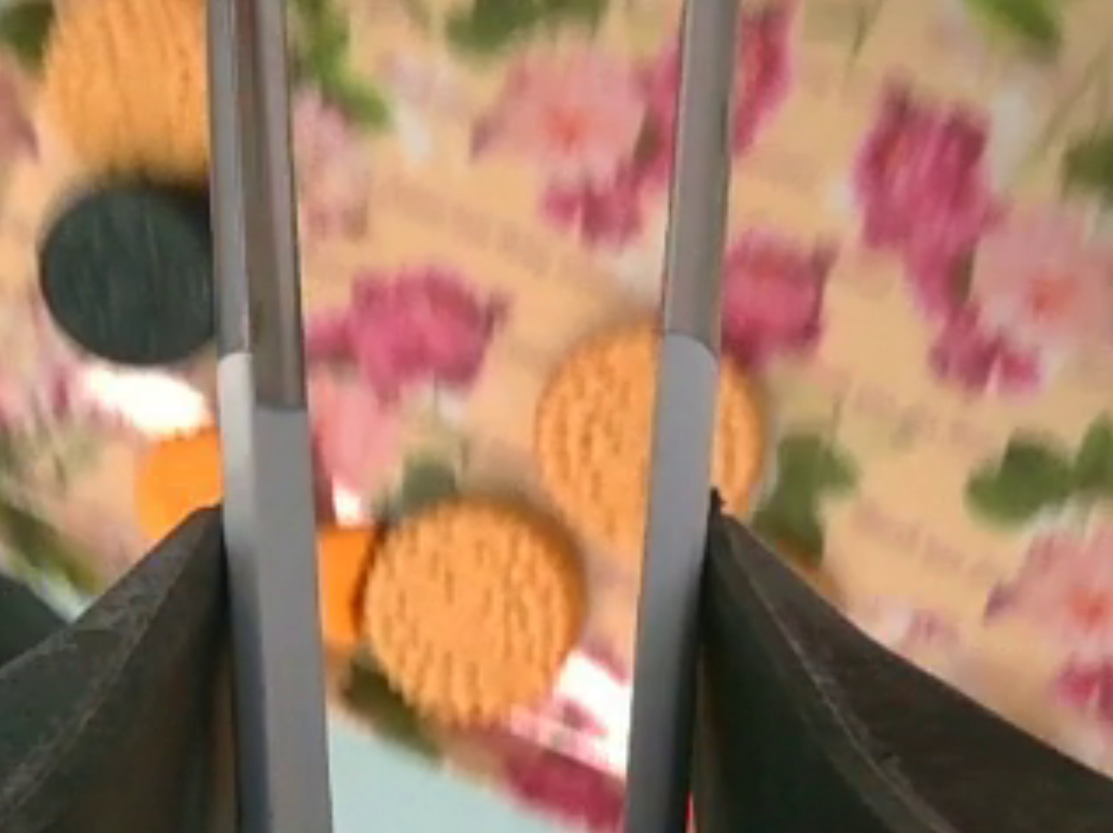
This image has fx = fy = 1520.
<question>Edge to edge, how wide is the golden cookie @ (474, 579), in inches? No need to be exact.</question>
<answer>about 2 inches</answer>
